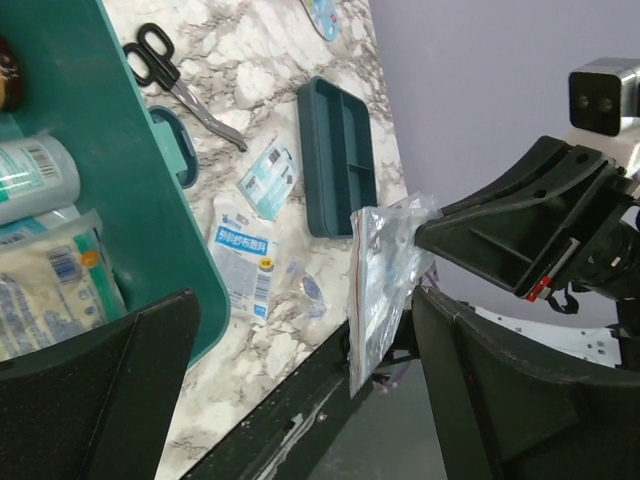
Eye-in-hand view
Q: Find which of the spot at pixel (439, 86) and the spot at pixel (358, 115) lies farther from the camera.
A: The spot at pixel (439, 86)
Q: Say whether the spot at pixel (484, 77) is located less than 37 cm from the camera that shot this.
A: No
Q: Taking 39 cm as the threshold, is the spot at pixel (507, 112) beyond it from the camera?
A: Yes
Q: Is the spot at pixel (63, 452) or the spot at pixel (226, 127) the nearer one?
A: The spot at pixel (63, 452)
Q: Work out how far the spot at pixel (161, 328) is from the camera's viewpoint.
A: 11.4 cm
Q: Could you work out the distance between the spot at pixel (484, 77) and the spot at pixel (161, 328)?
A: 74.8 cm
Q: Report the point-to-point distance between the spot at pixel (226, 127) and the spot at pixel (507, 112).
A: 53.3 cm
